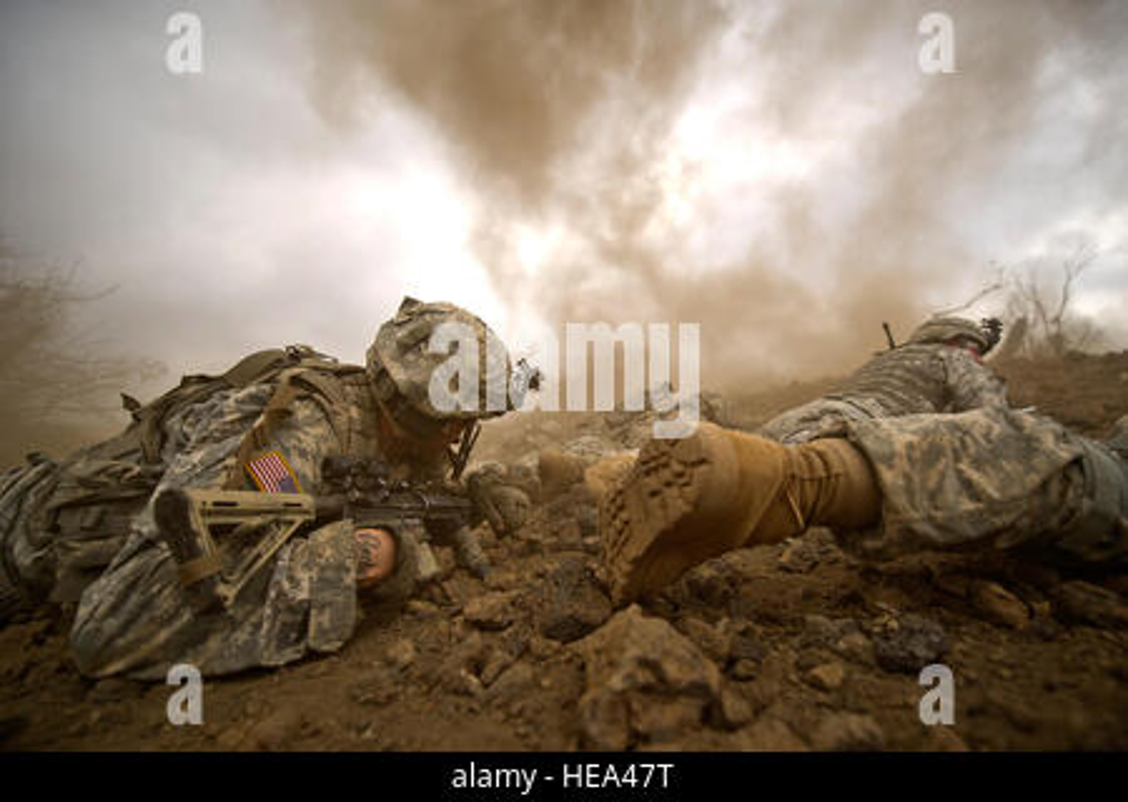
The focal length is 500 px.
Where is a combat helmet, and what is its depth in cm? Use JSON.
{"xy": [419, 364], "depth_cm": 91.0}
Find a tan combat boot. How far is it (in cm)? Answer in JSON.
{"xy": [725, 502], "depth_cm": 52.5}
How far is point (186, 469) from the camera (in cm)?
69.3
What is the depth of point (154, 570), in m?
0.628
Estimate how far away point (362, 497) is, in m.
0.801
